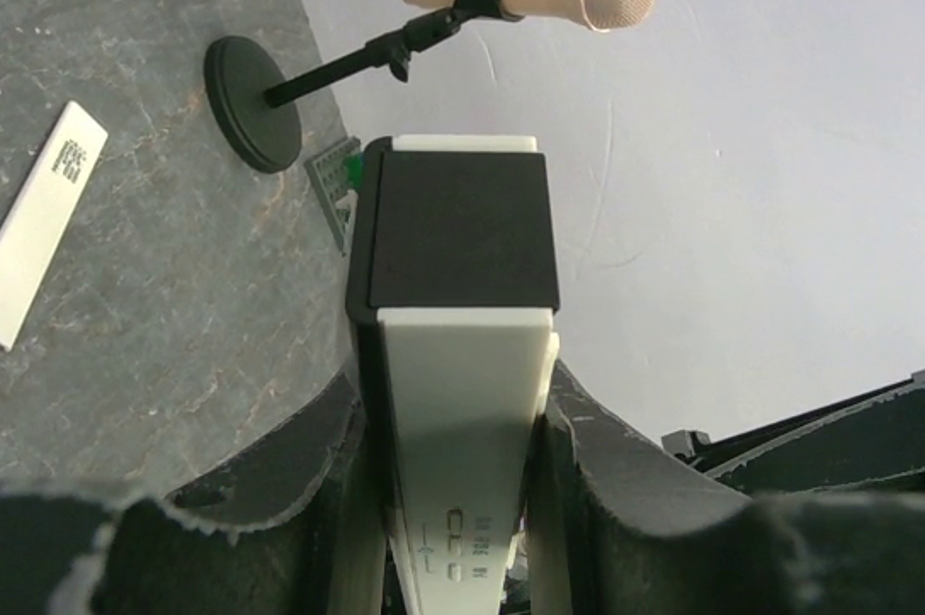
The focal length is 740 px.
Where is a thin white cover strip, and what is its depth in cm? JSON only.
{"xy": [33, 225], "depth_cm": 36.6}
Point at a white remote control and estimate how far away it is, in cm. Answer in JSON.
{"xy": [456, 411], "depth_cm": 9.3}
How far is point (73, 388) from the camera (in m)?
0.365
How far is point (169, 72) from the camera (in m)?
0.515
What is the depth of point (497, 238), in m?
0.083
